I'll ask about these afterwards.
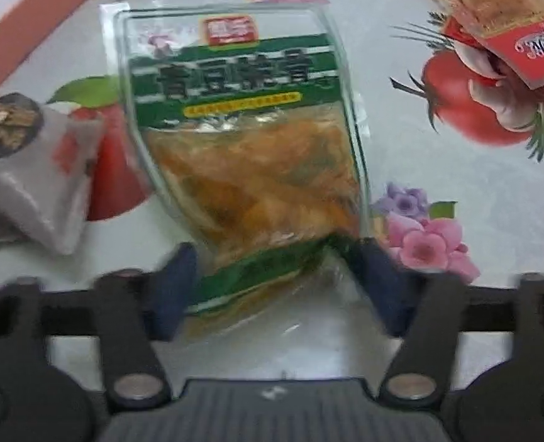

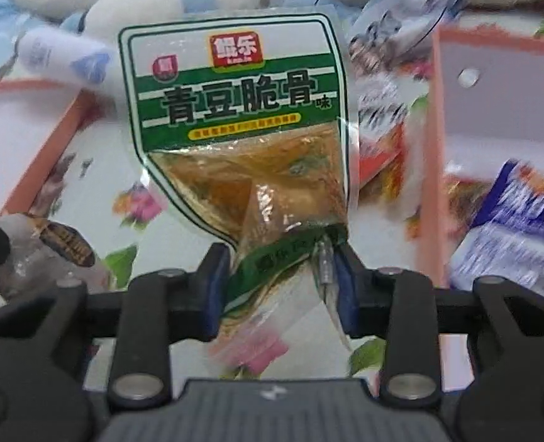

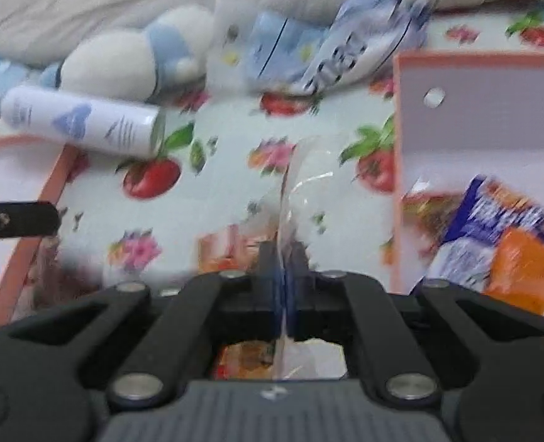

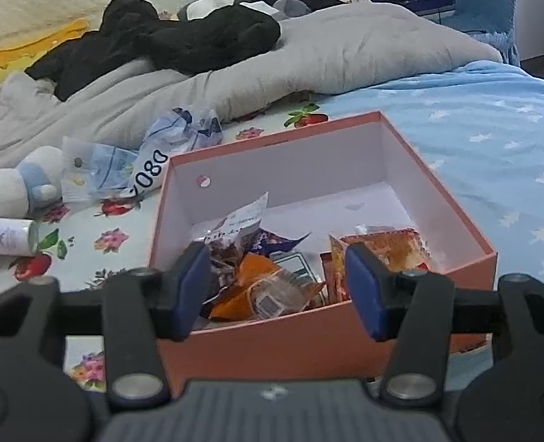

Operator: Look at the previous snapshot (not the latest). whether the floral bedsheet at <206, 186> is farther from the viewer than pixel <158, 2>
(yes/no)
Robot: no
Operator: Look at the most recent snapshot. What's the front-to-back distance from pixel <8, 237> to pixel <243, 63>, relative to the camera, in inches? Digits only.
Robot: 12.6
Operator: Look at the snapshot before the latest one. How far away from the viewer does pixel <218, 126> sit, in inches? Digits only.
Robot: 21.6
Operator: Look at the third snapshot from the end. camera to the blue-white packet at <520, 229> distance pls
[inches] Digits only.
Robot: 12.0
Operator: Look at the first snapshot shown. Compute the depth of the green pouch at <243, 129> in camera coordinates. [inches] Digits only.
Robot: 5.7
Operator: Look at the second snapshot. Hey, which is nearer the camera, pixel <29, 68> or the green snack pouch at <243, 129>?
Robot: green snack pouch at <243, 129>
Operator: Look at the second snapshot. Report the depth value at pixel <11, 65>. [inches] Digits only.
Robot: 24.9
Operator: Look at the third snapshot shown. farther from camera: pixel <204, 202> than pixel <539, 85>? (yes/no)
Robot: yes
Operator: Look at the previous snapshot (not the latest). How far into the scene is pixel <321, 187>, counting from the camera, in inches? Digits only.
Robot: 18.0
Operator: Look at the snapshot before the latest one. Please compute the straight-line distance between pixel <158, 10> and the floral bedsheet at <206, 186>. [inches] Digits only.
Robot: 13.3
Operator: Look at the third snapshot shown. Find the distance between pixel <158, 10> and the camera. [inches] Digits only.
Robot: 25.3
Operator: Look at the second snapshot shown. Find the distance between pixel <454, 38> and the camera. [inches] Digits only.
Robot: 14.5
